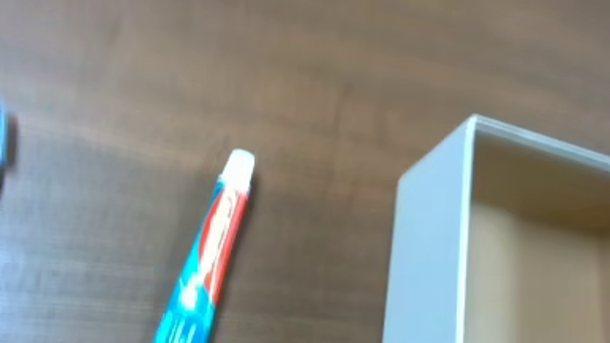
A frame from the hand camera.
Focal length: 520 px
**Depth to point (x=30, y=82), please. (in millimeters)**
337mm

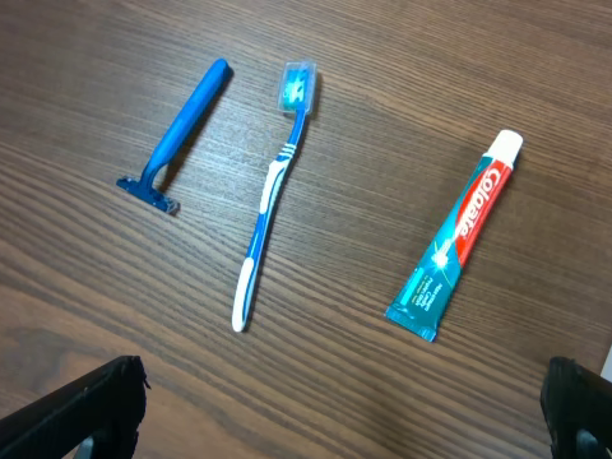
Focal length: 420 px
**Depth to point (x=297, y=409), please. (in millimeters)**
273mm

